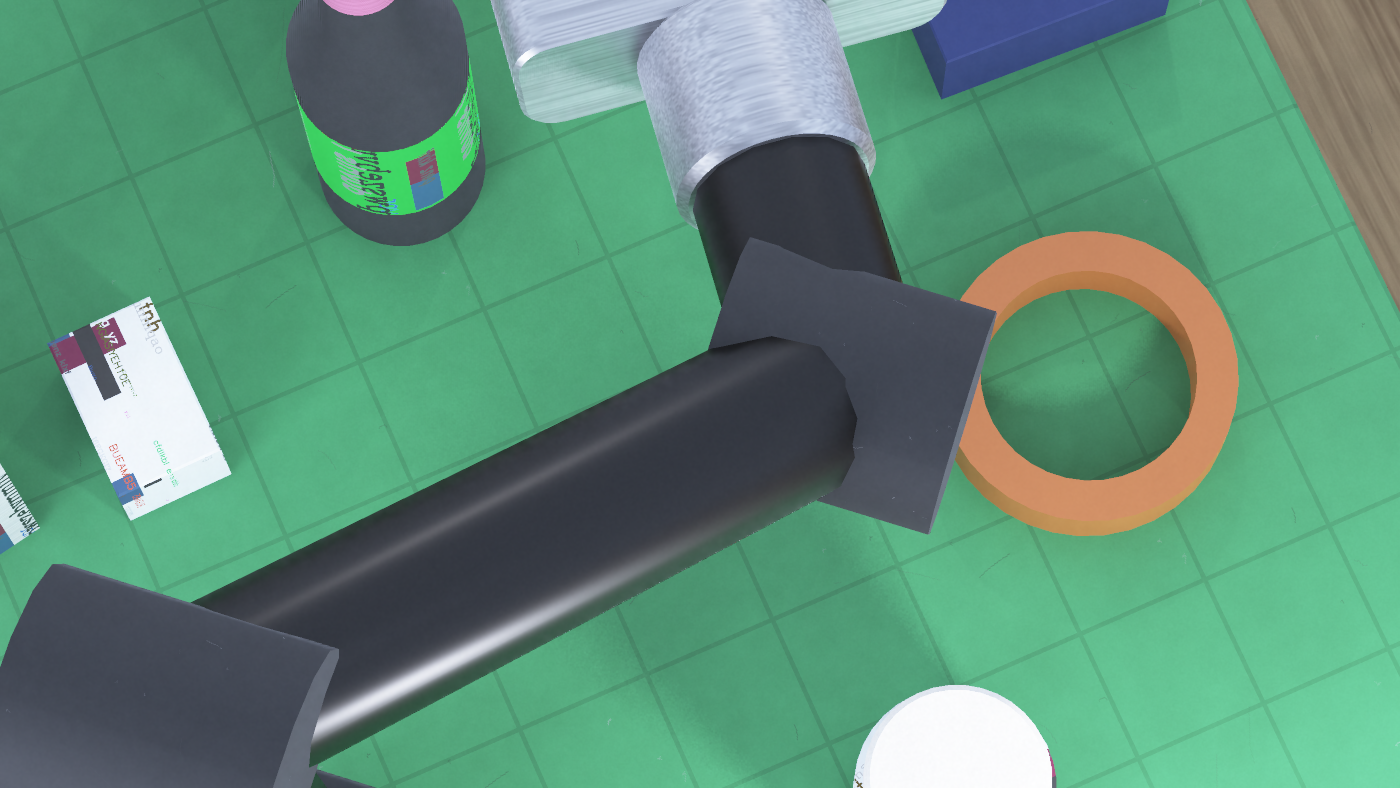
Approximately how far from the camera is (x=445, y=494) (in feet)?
4.309

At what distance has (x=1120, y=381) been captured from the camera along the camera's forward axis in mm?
1757

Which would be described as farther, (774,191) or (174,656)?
(774,191)

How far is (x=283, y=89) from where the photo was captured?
1785 millimetres

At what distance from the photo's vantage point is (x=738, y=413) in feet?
4.494

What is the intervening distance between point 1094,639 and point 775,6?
358 mm

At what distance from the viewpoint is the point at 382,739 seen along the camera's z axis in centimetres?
172.7

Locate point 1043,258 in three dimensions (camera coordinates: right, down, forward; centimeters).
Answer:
(12.1, -4.8, 174.3)

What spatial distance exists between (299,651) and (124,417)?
1.612ft

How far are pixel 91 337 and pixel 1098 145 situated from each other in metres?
0.367

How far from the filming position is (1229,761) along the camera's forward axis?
5.653 ft

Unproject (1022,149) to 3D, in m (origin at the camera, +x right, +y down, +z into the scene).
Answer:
(0.116, -0.088, 1.778)

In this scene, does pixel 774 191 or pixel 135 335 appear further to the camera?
pixel 135 335

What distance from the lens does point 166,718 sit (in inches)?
48.02

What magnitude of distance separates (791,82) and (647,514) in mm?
169

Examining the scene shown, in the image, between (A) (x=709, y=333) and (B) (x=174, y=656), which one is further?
(A) (x=709, y=333)

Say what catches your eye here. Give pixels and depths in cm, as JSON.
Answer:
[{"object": "box", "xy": [139, 408], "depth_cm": 171.7}]

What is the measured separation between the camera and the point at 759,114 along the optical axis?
1440 mm
